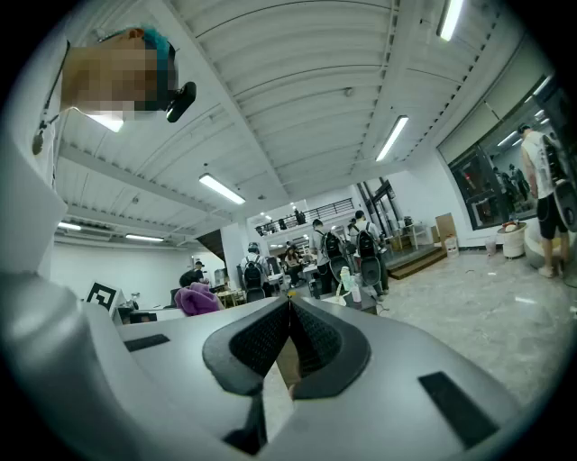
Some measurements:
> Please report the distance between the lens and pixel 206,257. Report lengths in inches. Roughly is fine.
Maybe 175 inches.
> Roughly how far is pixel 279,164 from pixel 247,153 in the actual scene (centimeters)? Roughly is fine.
About 69 centimeters, straight-line.
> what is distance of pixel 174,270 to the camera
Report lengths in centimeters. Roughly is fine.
It's about 380 centimeters away.
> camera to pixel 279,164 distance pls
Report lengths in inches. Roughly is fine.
I'd say 96 inches.
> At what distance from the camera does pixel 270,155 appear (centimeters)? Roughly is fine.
About 214 centimeters from the camera.
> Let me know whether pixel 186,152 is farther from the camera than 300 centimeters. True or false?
false
